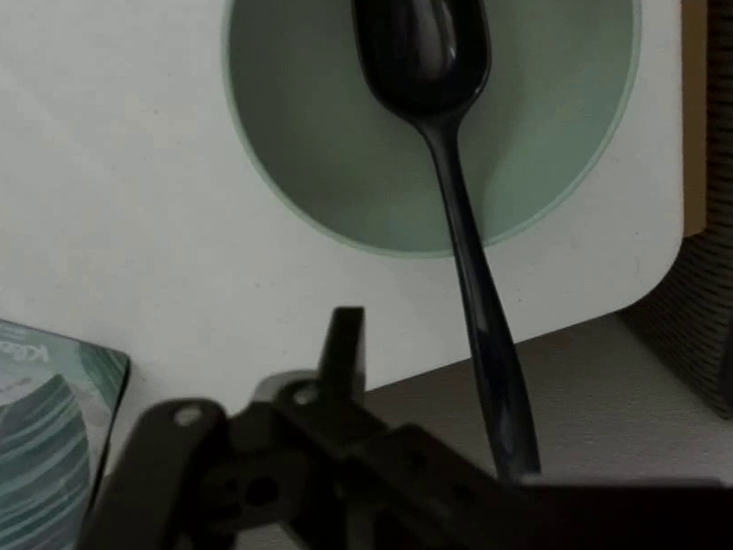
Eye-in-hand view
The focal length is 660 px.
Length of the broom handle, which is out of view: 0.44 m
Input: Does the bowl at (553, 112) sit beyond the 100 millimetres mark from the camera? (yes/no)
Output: yes
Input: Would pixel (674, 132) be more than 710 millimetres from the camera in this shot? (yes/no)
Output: no
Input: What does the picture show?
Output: A black spoon rests in a pale green bowl on a white surface, with a patterned box at the lower left and dark gripper parts at the bottom.
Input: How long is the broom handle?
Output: The broom handle is 0.44 m long.
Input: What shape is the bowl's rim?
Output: Round
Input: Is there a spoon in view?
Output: Yes, there is a spoon in view.
